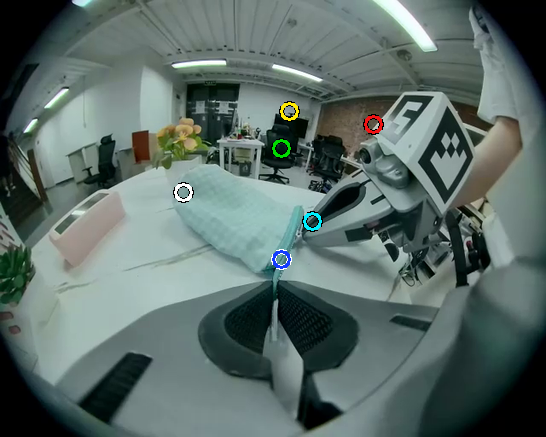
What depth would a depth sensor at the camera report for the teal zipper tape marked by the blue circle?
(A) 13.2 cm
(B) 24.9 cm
A

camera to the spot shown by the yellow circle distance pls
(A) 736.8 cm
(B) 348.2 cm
B

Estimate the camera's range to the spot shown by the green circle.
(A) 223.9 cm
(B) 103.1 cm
A

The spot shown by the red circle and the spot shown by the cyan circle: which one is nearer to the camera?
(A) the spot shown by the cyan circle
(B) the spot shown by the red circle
A

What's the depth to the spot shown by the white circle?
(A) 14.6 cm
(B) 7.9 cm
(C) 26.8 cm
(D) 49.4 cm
A

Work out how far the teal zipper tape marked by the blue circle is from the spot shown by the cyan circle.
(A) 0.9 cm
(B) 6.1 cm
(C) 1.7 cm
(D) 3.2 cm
B

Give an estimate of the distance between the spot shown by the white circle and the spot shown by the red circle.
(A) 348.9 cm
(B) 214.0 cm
A

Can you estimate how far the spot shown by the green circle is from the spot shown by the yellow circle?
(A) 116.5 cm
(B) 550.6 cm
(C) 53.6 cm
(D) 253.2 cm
D

